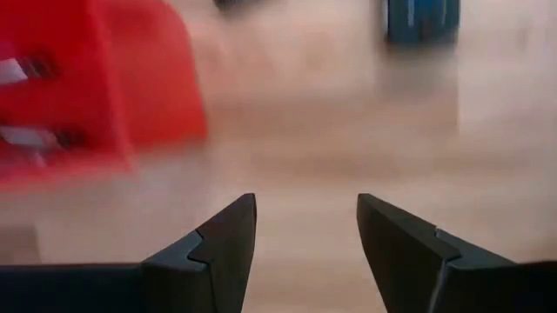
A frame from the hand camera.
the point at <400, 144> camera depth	0.181m.
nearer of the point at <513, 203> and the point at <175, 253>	The point at <175, 253>.
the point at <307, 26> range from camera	0.182m.
